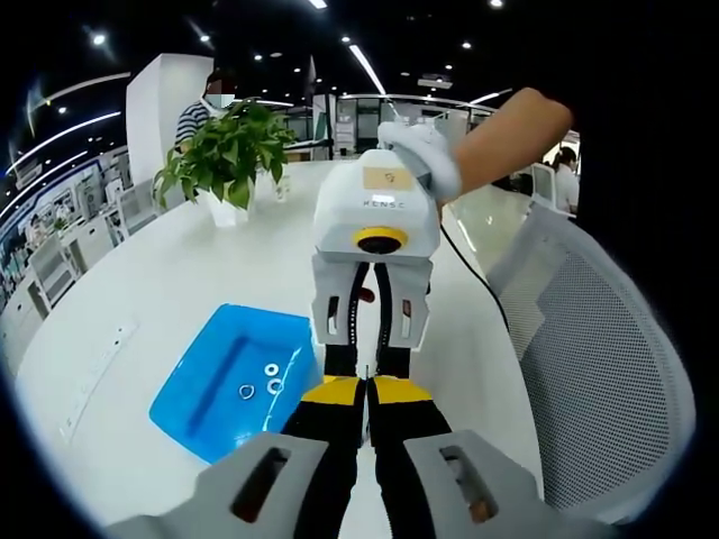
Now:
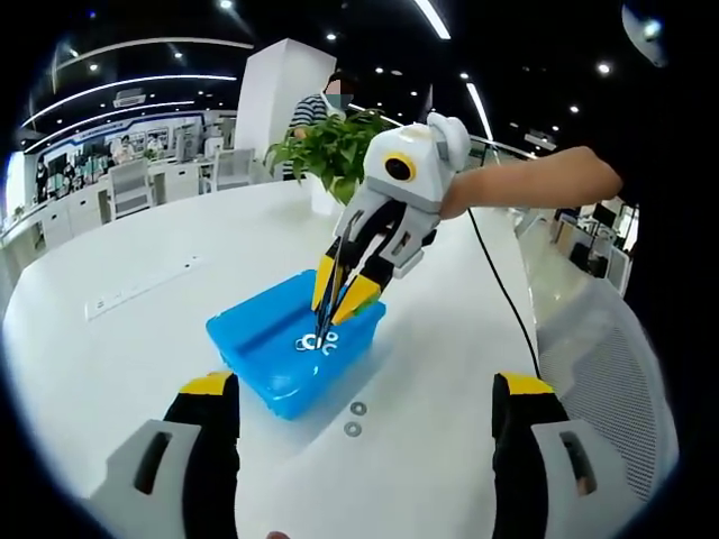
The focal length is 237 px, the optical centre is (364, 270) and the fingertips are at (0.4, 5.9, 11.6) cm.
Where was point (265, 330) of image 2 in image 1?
[206, 389]
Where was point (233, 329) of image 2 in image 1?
[176, 404]
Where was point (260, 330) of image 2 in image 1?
[203, 389]
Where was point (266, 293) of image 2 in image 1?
[196, 344]
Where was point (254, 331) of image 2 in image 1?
[198, 394]
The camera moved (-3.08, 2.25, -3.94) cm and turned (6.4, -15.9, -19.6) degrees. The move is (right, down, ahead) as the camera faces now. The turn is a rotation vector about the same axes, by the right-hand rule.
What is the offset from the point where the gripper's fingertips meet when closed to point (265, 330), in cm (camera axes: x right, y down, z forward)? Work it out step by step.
Same point in image 1: (206, 389)
Lens distortion: too large to triangulate
Depth ≈ 26.5 cm
Right of the camera ≈ -12.0 cm
Down from the camera ≈ 7.4 cm
Offset = (right, down, depth) - fingertips = (-12.0, 7.4, 26.5) - (0.4, 5.9, 11.6) = (-12.4, 1.5, 14.9) cm
Between the fingers? no
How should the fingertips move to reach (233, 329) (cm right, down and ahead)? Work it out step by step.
Same point in image 1: (176, 404)
Lens distortion: too large to triangulate
Depth ≈ 22.5 cm
Right of the camera ≈ -14.3 cm
Down from the camera ≈ 6.5 cm
Offset = (right, down, depth) - fingertips = (-14.3, 6.5, 22.5) - (0.4, 5.9, 11.6) = (-14.7, 0.6, 10.9) cm
Between the fingers? no
